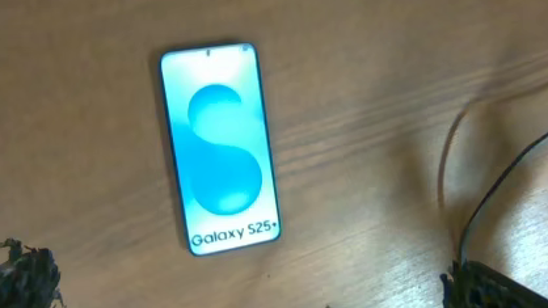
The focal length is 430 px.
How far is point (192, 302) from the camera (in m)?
0.337
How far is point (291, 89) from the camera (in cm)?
34.7
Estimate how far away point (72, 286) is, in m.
0.315
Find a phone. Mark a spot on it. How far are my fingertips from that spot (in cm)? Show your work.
Where the fingertips would meet: pixel (256, 281), depth ≈ 9.5 cm
Phone: pixel (209, 75), depth ≈ 32.1 cm
Ahead = object depth - fingertip depth = 32.1 - 9.5 = 22.6 cm
Right of the fingertips ≈ -3.8 cm
Down from the fingertips ≈ -7.5 cm
Straight-line distance = sqrt(ahead^2 + right^2 + down^2) = sqrt(22.6^2 + (-3.8)^2 + (-7.5)^2) = 24.1 cm
